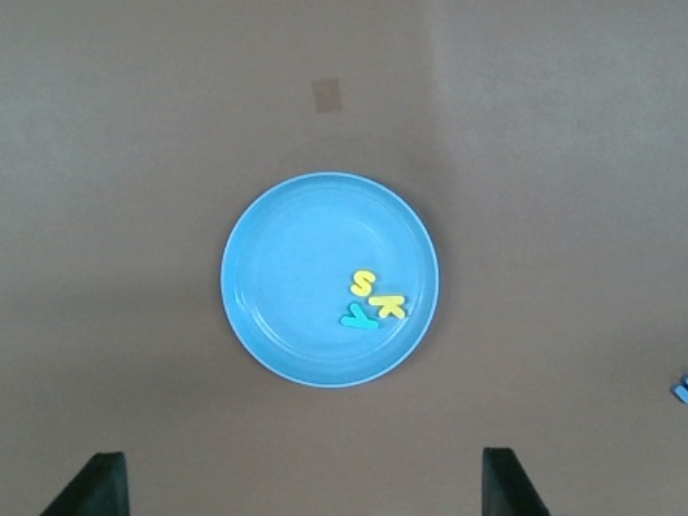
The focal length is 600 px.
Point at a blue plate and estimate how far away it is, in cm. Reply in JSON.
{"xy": [326, 327], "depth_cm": 56.4}
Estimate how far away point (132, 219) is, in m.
0.57
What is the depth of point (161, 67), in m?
0.55
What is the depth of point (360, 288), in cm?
55.5
